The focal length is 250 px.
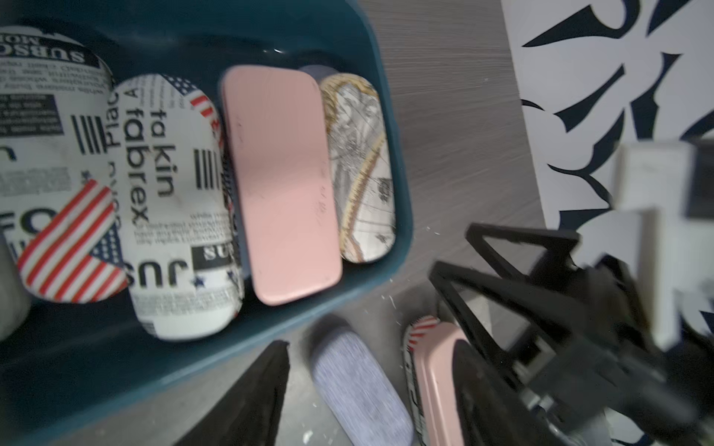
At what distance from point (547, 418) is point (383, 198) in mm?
168

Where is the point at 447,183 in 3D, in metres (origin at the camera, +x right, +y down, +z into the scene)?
(0.125, -0.044, 0.370)

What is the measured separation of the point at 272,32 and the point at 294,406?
33.9 centimetres

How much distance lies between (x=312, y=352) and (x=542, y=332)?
212 mm

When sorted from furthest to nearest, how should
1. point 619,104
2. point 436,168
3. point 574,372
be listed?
point 619,104 → point 436,168 → point 574,372

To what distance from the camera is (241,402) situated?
0.226 feet

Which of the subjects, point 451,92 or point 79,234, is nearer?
point 79,234

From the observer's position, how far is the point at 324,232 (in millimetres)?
198

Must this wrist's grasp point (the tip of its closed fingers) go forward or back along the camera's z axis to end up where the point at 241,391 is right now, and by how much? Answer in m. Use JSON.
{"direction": "back", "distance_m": 0.023}

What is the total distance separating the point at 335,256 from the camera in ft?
0.67

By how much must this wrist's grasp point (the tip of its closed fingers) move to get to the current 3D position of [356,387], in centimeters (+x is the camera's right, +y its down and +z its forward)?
(-0.7, 10.9, 15.0)

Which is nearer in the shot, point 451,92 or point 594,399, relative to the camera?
point 594,399

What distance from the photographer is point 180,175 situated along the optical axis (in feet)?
0.48

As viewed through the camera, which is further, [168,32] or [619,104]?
[619,104]

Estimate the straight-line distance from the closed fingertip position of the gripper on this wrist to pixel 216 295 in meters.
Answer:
0.11

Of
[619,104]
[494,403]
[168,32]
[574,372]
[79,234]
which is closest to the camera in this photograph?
[494,403]

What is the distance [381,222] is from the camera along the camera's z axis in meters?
0.23

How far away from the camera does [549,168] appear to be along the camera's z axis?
508 millimetres

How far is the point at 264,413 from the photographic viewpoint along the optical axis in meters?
0.08

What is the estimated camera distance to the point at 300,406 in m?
0.25

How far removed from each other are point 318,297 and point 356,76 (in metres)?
0.18

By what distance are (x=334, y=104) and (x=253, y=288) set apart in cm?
15.0

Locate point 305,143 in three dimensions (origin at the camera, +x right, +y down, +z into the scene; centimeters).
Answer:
(-4.4, -5.0, 18.8)

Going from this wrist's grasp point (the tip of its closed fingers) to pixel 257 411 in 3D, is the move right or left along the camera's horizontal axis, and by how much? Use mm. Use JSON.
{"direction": "left", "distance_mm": 32}

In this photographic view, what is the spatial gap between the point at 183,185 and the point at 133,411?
17.7cm

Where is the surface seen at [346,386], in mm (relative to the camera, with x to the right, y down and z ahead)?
(-17, 155, 240)

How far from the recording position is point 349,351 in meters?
0.25
